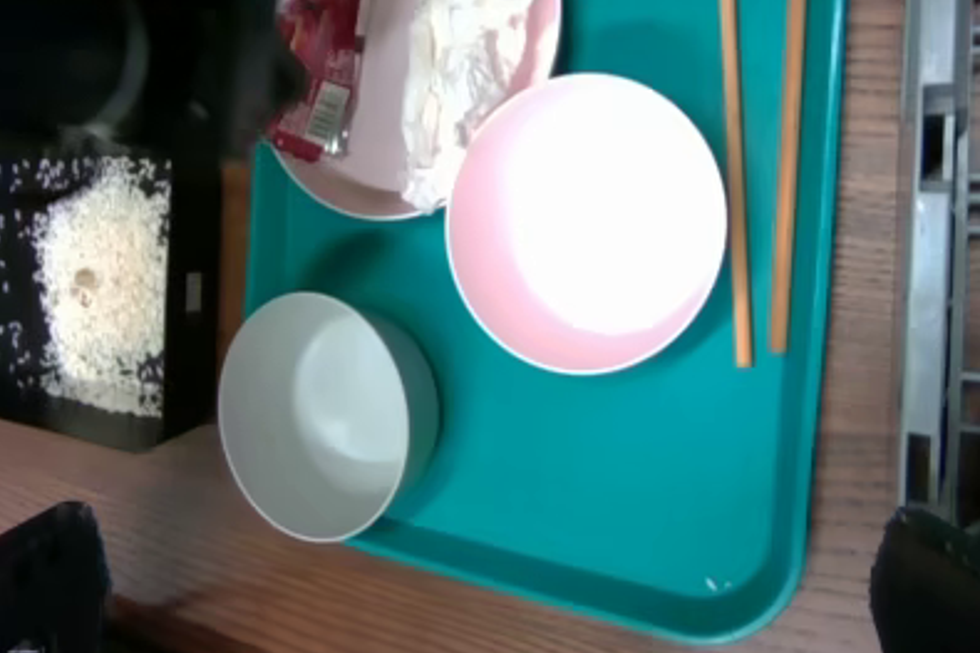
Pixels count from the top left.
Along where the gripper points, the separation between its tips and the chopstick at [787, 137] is 24.2 cm.
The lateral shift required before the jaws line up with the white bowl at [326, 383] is 8.9 cm left.
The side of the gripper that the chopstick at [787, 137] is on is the right.
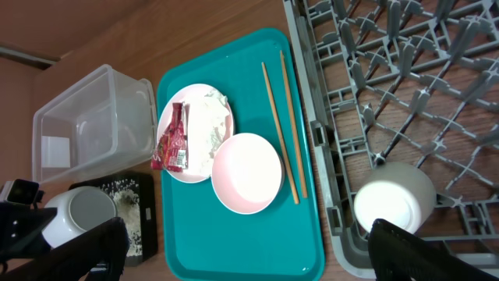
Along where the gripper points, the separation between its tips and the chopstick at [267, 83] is 35.2 cm.
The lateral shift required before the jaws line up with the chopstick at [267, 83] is 3.2 cm right.
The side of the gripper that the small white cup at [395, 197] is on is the right.
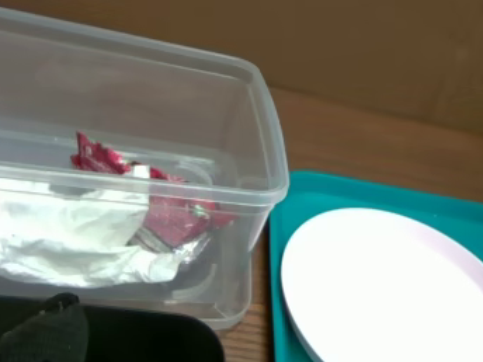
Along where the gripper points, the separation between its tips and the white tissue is 13.2 cm.
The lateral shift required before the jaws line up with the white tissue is 15.2 cm left.
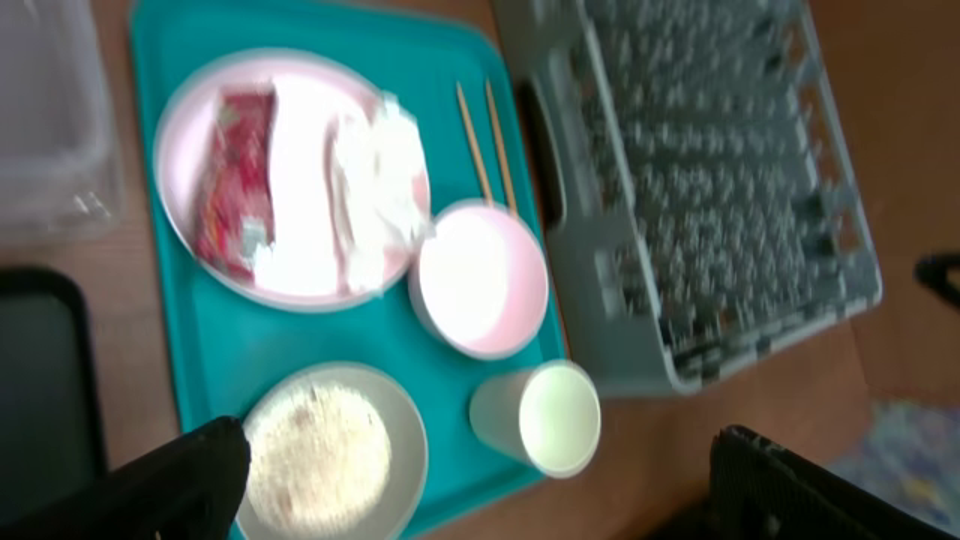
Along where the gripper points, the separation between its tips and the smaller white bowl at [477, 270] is 30.6 cm.
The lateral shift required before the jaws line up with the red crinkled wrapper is 15.9 cm left.
